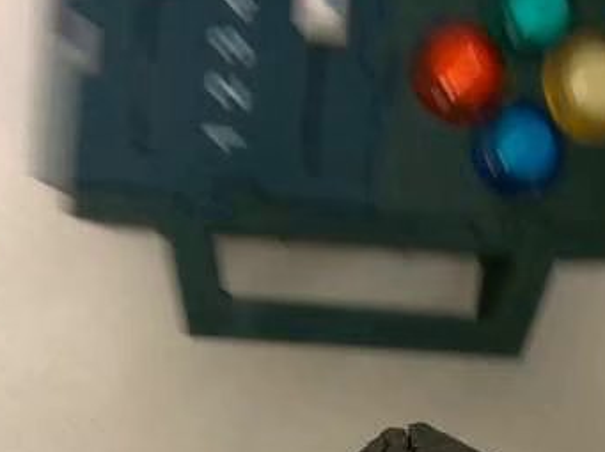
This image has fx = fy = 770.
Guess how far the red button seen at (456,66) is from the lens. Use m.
0.253
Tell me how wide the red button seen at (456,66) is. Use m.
0.030
